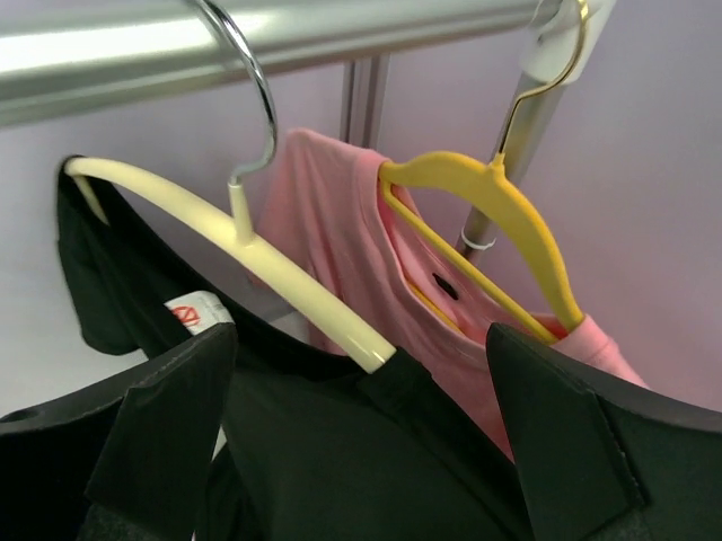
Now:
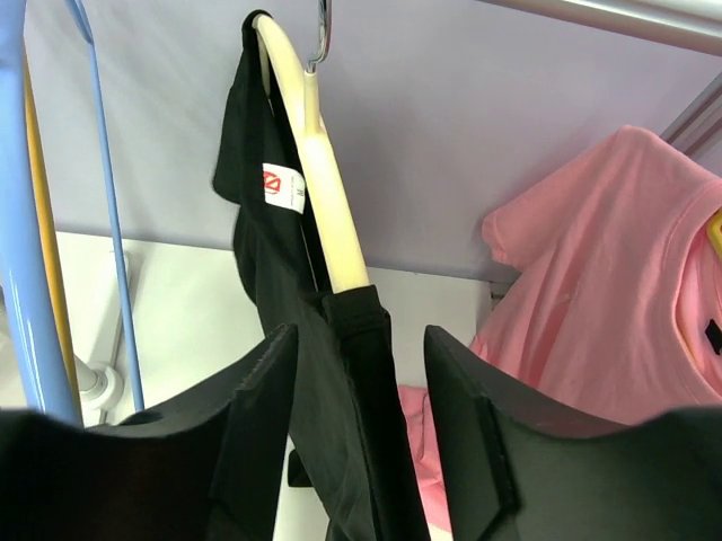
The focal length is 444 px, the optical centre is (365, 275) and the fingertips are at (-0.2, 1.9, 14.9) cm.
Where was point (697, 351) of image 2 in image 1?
[442, 305]
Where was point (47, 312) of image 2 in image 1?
out of view
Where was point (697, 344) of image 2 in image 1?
[439, 299]
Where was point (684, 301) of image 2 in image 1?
[407, 266]
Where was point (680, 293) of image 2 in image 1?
[400, 261]
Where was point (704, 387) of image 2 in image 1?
[460, 339]
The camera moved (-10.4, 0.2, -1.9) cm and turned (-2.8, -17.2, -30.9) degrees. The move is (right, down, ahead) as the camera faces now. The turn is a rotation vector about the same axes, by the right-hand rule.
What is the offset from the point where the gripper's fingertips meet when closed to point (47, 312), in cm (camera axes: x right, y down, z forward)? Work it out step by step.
In image 1: out of view, so can't triangulate
Estimated depth ≈ 13.0 cm
Right of the camera ≈ -9.5 cm
Down from the camera ≈ 1.1 cm
From the fingertips = (right, down, depth) - fingertips = (-9.5, 1.1, 13.0) - (-0.2, 1.9, 14.9) = (-9.3, -0.8, -1.9) cm
Would closing now pinch that exact spot? no
